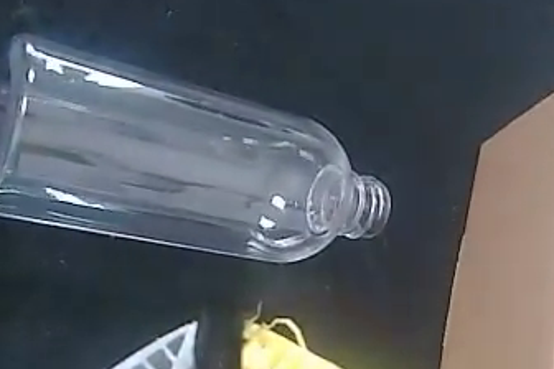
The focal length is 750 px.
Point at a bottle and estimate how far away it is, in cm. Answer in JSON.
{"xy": [96, 145], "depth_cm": 17.6}
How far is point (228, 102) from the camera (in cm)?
21.0
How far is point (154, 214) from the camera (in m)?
0.19
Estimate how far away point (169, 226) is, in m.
0.20
